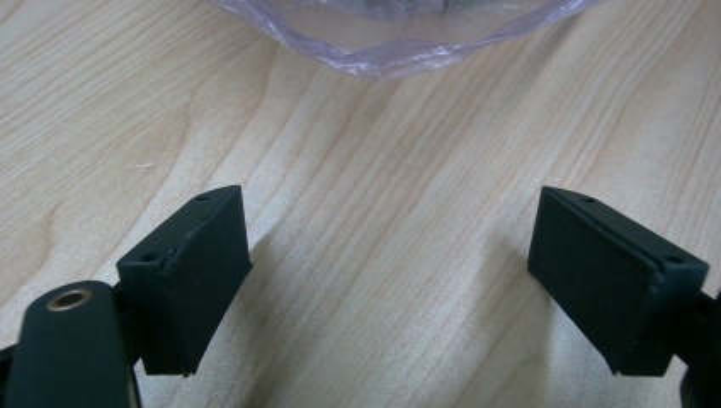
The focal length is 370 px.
[request] What is the range offset of point (21, 247) behind point (567, 283), in cm? Digits only.
[reply] 2.4
[request] Please report the distance between the lens and point (592, 155). In cm, please. Digits only.
[reply] 11.9
[request] If you measured from the camera, would point (465, 347) or point (114, 164) be closer?
[reply] point (465, 347)
